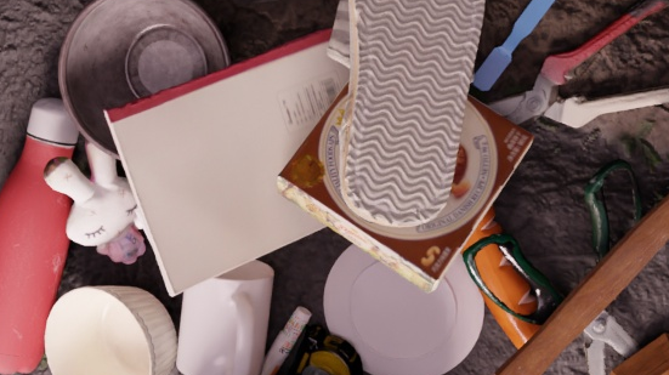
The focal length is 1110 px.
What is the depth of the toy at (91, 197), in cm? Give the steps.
Edge pixels: (86, 142), (135, 262)
Physical size ~ 11.0 cm
Size in the image = sqrt((135 - 86)**2 + (262 - 142)**2) = 130 px
Depth = focal length * physical size / size in the image = 1110 * 11.0 / 130 = 93.9 cm
